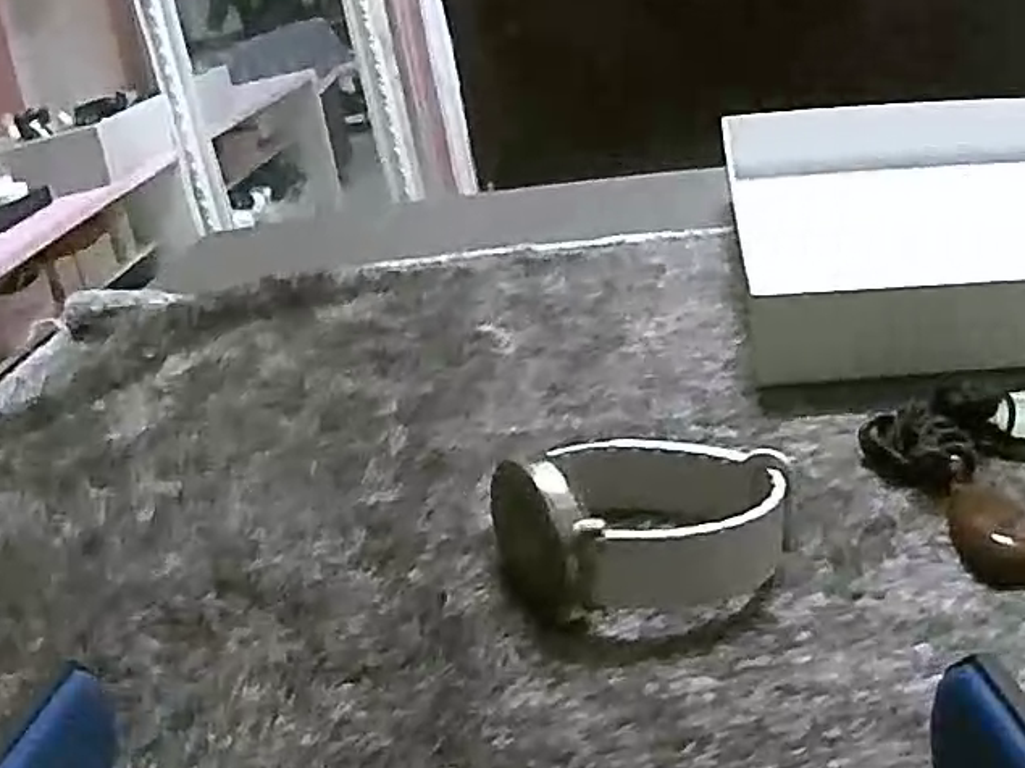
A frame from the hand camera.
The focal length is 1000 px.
does moving the white watch @ (565, 531) to the white tray @ (969, 233) mean bringing it closer to the camera or farther from the camera? -> farther
To reach the white tray @ (969, 233), which way would the white watch @ (565, 531) need to slide across the image, right or left? -> right
Is the white watch @ (565, 531) wider than 200 mm in width? (Y/N) -> N
